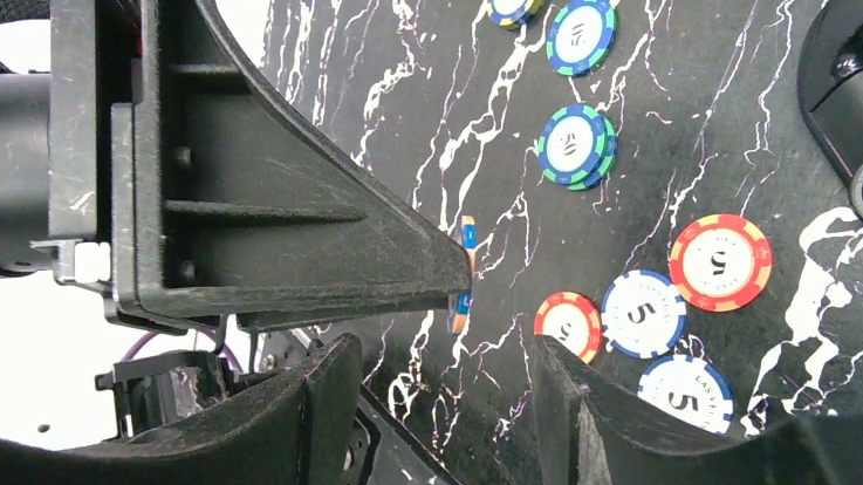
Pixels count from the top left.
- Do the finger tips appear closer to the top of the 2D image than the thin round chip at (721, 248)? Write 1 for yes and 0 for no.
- 0
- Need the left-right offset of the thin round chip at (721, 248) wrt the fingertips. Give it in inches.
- right 4 in
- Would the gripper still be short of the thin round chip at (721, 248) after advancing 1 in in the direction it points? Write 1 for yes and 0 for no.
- 1
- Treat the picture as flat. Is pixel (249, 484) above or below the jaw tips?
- below
